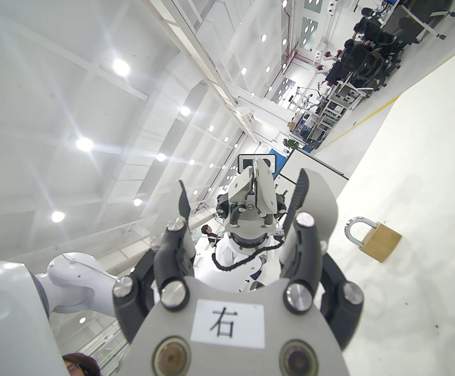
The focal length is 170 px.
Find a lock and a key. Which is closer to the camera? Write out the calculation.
Lock: pixel (376, 241), depth ≈ 21.1 cm
Key: pixel (254, 172), depth ≈ 18.9 cm
Depths: 18.9 < 21.1
Answer: key
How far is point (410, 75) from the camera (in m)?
2.248
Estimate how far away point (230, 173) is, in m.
6.708
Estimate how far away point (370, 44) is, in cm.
338.3
